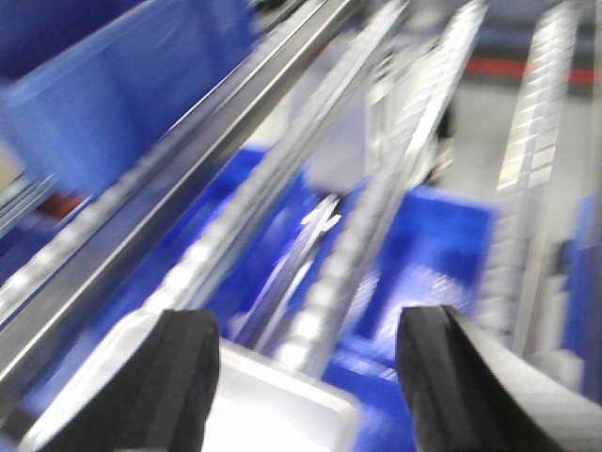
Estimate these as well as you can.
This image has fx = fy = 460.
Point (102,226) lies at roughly 54.6 centimeters from the camera.
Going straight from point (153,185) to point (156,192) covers 1.6 centimeters.
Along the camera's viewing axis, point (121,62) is 56.1 centimeters out.
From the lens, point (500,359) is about 8.9 centimeters away.
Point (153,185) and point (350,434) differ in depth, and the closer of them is point (350,434).
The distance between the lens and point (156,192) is 55.7 centimeters.
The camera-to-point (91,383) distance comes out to 40.2 centimeters.
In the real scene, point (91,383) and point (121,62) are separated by 36.3 centimeters, point to point.
